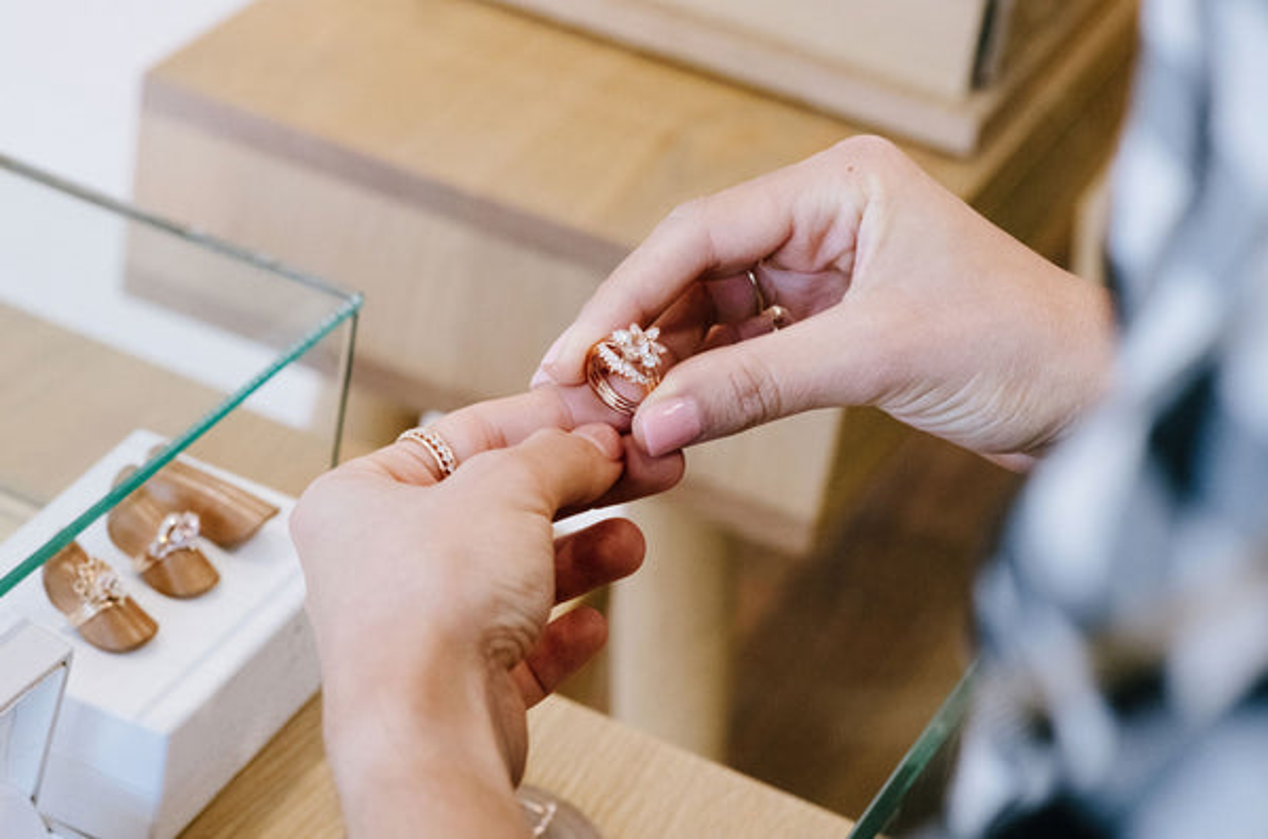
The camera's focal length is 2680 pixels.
[request] Find the depth of the rose gold ring near x=624, y=366. (in centimetres)
[reply] 70.0
[request] How wide does the rose gold ring near x=624, y=366 measure in centimetres?
[reply] 2.0
